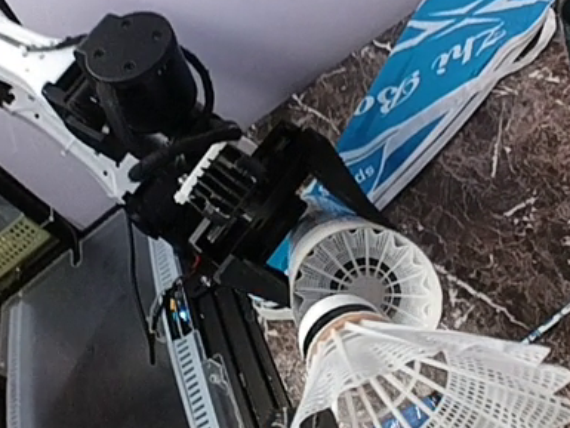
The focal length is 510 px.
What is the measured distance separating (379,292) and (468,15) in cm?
61.3

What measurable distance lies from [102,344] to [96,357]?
0.074 ft

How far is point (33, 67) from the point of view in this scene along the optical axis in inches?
15.16

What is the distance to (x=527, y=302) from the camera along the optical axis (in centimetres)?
44.5

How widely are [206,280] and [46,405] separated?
1.126 ft

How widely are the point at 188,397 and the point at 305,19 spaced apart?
602mm

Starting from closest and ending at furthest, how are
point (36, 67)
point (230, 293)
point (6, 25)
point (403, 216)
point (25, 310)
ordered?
1. point (36, 67)
2. point (6, 25)
3. point (403, 216)
4. point (230, 293)
5. point (25, 310)

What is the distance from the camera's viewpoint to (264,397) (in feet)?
1.75

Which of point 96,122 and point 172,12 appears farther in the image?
point 172,12

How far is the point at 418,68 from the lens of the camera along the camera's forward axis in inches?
26.45

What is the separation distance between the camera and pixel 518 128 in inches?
21.90

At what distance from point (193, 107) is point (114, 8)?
0.47 metres

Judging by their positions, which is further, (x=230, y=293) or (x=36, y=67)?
(x=230, y=293)

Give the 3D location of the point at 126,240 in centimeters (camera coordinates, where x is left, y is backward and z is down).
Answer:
(26.5, -82.4, 4.7)

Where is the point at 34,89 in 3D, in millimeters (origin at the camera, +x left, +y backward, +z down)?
(208, -376, -99)

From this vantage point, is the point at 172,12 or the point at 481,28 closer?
the point at 481,28

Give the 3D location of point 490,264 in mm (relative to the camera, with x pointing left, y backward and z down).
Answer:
(-209, -487, 54)

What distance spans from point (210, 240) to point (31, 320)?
2.285 ft

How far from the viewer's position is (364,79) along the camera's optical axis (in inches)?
29.73

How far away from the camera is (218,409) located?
1.808ft

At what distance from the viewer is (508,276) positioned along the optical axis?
469 mm

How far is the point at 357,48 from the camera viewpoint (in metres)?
0.85

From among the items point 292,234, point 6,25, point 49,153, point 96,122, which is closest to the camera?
point 292,234
